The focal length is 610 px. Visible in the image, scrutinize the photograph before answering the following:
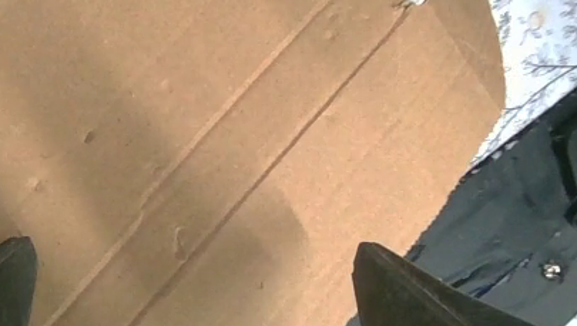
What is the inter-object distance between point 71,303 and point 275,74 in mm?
82

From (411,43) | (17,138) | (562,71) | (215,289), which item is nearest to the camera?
(17,138)

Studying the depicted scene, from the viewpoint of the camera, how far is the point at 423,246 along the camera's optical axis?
30.0 cm

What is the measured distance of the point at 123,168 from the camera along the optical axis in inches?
6.06

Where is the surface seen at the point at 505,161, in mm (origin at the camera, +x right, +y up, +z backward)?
(105, 0, -319)

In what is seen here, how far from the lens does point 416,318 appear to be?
110 mm

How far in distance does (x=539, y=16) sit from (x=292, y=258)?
0.212 metres

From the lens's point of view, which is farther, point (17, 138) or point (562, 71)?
point (562, 71)

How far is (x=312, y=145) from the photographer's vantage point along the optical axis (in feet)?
0.573

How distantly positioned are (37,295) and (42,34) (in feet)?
0.214

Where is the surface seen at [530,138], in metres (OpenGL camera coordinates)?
(0.120, 0.012, -0.326)

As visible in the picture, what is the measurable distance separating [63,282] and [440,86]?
0.403 ft

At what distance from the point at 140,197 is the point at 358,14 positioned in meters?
0.081

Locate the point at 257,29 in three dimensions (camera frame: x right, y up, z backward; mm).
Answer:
(-9, 36, -168)

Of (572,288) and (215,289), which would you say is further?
(572,288)

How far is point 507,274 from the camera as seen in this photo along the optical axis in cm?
32.9

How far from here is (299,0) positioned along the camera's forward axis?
6.83 inches

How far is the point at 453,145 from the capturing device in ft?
0.637

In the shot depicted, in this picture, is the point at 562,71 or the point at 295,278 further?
the point at 562,71

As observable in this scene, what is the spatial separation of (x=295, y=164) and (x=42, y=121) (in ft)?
0.226

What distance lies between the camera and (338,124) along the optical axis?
178mm

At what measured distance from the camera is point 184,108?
0.526 ft

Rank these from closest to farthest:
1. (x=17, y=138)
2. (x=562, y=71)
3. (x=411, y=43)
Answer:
1. (x=17, y=138)
2. (x=411, y=43)
3. (x=562, y=71)
